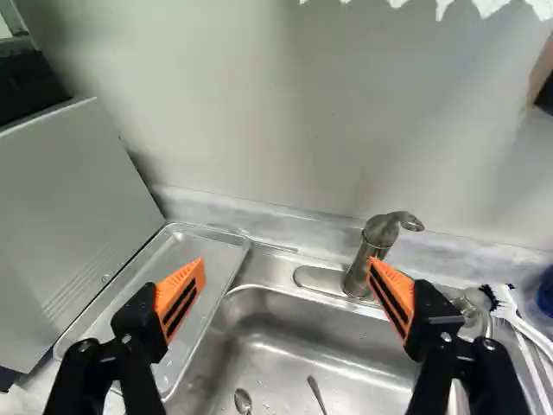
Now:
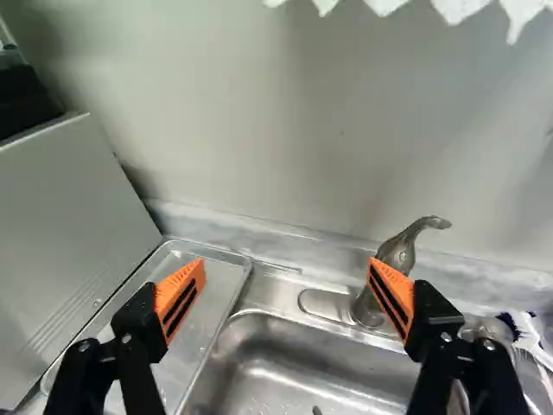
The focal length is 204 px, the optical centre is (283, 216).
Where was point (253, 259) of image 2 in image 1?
[251, 240]
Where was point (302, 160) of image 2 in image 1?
[296, 142]
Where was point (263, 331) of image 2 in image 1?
[262, 304]
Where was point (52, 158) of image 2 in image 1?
[62, 138]
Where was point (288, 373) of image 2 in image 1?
[284, 346]
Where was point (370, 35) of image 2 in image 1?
[354, 22]
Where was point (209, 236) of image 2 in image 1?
[209, 219]
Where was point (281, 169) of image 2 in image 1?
[276, 151]
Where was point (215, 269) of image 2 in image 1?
[215, 249]
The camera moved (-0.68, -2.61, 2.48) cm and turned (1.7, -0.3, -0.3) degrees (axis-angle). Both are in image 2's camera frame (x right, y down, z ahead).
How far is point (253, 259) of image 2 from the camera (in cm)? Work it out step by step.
Match in image 1: (251, 240)
Lens distortion: small
Without the rotation = (251, 240) rotated by (-1.7, 0.3, 0.3) degrees = (252, 246)
Shift in y = 246 - 259 = -13 px
Pixels from centre = 246 - 216 = 30 px
Depth = (focal length * move down - pixels from centre * move ahead) / shift = (204 * (-2.61) - 30 * 2.48) / (-13) = (-532.44 - 74.4) / (-13) = -606.84 / (-13) = 46.7 cm
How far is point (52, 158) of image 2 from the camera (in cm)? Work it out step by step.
Match in image 1: (62, 138)
Lens distortion: too large to triangulate
Depth: about 24.7 cm
